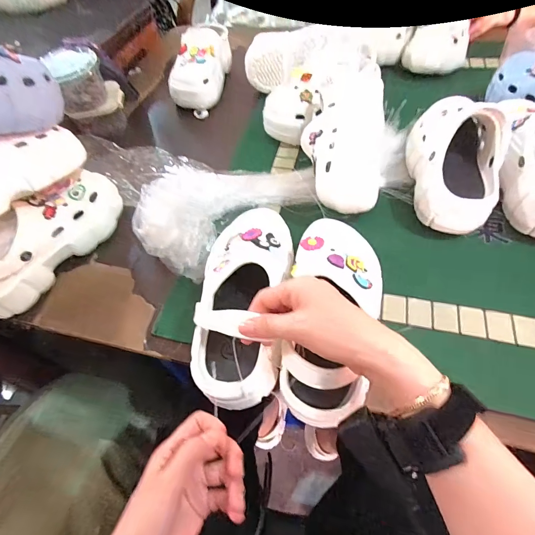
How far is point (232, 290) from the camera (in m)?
0.350
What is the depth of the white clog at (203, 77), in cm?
75.7
